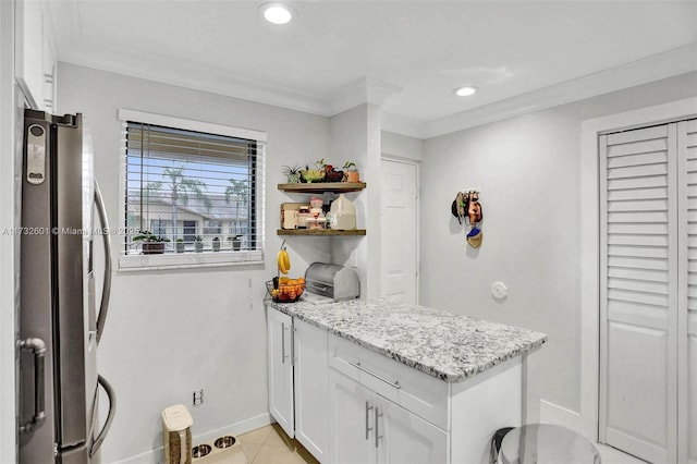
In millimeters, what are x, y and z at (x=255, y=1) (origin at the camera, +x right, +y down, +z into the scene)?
(-414, -1025, 1614)

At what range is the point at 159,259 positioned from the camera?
2189mm

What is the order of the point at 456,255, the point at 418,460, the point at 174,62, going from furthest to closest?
the point at 456,255, the point at 174,62, the point at 418,460

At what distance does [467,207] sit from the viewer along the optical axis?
3.12 m

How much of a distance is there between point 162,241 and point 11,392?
138cm

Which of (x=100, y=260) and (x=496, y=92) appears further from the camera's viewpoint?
(x=496, y=92)

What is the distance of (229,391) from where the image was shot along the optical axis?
245cm

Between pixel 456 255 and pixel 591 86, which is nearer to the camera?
pixel 591 86

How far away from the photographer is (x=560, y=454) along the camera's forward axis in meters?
1.34

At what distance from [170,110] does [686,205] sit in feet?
10.1

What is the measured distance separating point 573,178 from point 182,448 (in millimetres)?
2972

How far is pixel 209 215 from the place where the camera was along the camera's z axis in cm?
239

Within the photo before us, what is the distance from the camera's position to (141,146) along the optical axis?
7.10 feet

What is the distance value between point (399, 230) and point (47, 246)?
2781 millimetres

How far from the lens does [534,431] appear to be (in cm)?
147

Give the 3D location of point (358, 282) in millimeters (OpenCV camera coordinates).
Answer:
(74, 362, 2594)

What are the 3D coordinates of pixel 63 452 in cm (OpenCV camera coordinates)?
(-83, 64, 105)

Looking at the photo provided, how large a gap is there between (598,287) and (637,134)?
983 mm

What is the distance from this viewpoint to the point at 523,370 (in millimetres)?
1616

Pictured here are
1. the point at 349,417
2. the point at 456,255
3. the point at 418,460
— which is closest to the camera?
the point at 418,460

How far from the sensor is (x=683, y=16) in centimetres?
172

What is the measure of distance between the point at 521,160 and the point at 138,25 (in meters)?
2.61

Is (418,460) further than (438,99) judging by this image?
No
